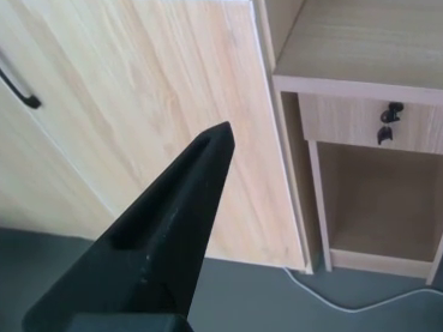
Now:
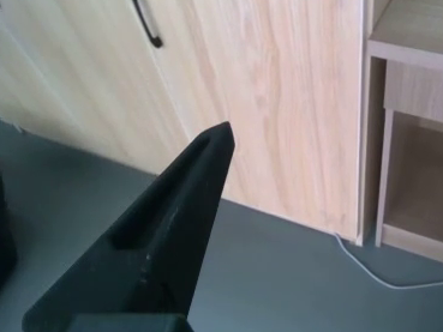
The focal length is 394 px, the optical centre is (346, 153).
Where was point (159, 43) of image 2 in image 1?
[35, 103]
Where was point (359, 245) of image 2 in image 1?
[310, 273]
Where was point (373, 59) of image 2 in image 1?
[283, 94]
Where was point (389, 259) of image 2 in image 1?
[343, 282]
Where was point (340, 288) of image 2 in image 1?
[296, 323]
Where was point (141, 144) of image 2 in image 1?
[45, 209]
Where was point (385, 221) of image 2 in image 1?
[332, 246]
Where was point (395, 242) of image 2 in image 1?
[346, 264]
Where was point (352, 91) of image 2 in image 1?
[267, 128]
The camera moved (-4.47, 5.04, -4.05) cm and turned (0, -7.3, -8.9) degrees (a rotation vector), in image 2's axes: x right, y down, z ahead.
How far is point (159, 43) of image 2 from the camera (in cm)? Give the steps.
In image 1: (35, 103)
Lens distortion: small
With the camera's turn undone = (35, 103) rotated by (0, 7.3, 8.9) degrees = (119, 67)
Disparity in x = 119 - 159 = -40 px
Pixels from centre = 119 - 346 = -227 px
Depth = (focal length * move right - pixels from centre * move ahead) / disparity = (394 * (-4.47) - (-227) * (-4.05)) / (-40) = (-1761.18 - 919.35) / (-40) = -2680.53 / (-40) = 67.0 cm
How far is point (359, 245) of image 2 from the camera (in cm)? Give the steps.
In image 1: (310, 273)
Lens distortion: small
With the camera's turn undone = (310, 273) rotated by (0, 7.3, 8.9) degrees = (342, 269)
Disparity in y = 269 - 245 = 24 px
Pixels from centre = 269 - 153 = 116 px
Depth = (focal length * move down - pixels from centre * move ahead) / disparity = (394 * 5.04 - 116 * (-4.05)) / 24 = (1985.76 - (-469.8)) / 24 = 2455.56 / 24 = 102.3 cm
